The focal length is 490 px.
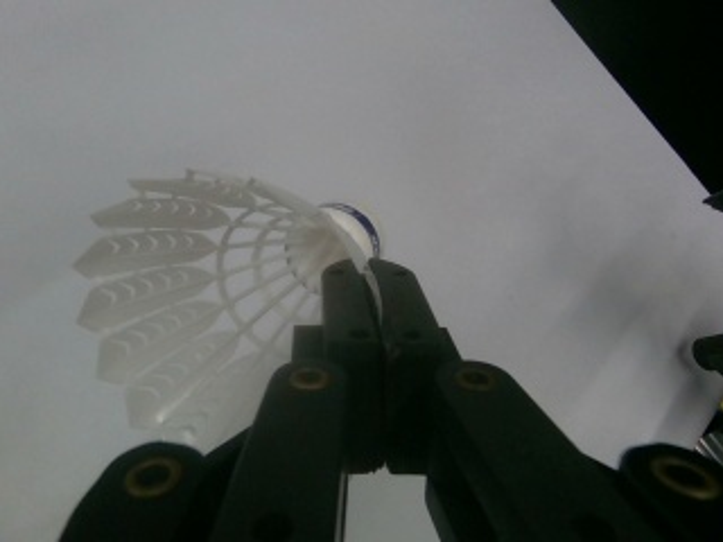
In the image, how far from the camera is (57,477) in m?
0.19

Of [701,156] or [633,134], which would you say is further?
[701,156]

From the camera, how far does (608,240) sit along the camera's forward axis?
398 mm

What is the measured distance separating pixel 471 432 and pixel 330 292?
0.172 feet

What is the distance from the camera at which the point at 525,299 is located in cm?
34.1

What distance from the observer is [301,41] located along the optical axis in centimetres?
33.0

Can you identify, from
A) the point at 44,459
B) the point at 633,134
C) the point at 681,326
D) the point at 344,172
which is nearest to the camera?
the point at 44,459

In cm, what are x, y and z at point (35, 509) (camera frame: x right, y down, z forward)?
(-13.2, 9.7, 18.5)

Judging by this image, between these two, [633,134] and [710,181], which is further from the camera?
[710,181]

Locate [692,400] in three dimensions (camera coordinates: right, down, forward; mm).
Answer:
(239, 95, 378)

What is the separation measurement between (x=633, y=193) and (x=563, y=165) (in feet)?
0.25

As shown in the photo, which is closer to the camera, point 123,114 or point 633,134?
point 123,114

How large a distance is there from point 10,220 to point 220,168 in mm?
108

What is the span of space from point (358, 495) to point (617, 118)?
1.317 feet

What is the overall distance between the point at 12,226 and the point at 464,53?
345 millimetres

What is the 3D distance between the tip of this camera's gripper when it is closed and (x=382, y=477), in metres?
0.17

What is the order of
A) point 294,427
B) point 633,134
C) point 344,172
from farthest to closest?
point 633,134
point 344,172
point 294,427

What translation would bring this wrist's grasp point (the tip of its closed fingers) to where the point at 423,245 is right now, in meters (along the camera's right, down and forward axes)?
(0.039, -0.023, 0.205)

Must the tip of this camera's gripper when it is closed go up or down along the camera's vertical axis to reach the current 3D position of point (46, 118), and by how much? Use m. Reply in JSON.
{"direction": "up", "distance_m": 0.085}

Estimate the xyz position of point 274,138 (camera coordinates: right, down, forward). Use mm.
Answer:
(-53, -81, 294)

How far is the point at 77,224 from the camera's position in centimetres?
22.7

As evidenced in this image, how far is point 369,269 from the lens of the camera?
129 millimetres

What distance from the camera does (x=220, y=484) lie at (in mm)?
60

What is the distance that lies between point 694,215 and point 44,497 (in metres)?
0.52

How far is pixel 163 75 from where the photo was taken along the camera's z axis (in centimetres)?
27.5

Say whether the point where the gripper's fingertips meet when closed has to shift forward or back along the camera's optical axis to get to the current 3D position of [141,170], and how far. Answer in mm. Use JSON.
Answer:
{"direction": "forward", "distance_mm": 137}

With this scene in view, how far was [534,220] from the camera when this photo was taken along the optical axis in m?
0.37
